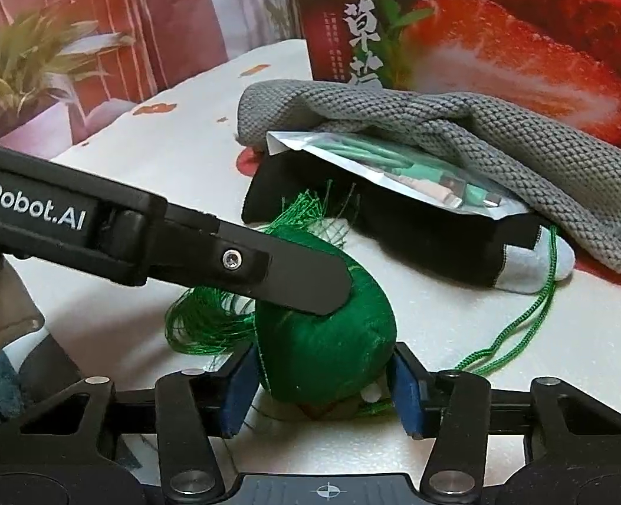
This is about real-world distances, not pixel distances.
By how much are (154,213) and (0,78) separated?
465 mm

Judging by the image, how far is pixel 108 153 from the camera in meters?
0.422

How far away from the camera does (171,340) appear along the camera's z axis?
0.207m

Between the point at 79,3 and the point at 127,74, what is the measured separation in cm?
11.7

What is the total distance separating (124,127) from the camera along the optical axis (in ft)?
1.544

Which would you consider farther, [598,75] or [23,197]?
[598,75]

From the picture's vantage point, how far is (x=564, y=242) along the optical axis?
190 mm

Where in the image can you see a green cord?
(544,299)

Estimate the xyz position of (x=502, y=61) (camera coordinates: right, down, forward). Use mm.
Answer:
(108, -108, 215)

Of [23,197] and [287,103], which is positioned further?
[287,103]

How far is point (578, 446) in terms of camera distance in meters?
0.062

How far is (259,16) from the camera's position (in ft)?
2.045

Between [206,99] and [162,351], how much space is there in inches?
14.28

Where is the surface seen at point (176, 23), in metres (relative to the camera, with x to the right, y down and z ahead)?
(-0.186, -0.312, 0.527)

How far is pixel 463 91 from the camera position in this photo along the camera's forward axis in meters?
0.246

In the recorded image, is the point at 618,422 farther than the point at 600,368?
No

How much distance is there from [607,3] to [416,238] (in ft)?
0.515

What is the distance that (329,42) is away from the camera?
11.78 inches
